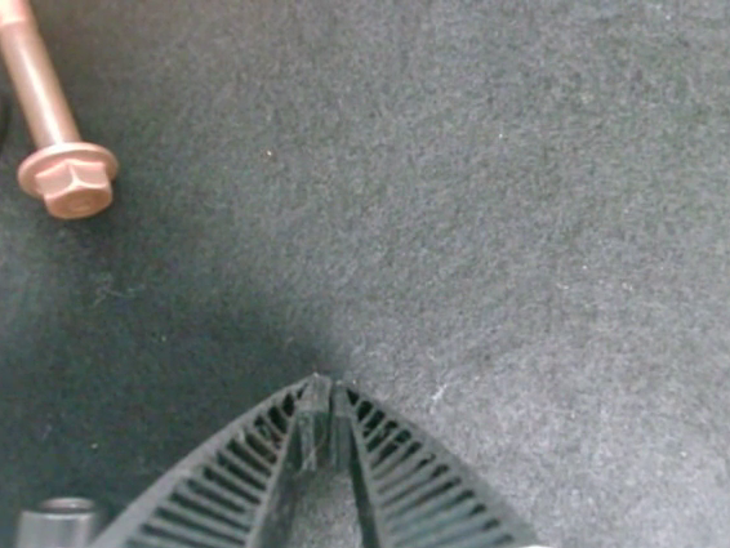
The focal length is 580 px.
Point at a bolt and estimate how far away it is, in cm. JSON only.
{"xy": [50, 123], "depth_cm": 13.4}
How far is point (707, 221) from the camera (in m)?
0.142
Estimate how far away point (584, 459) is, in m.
0.134
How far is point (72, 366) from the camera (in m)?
0.134
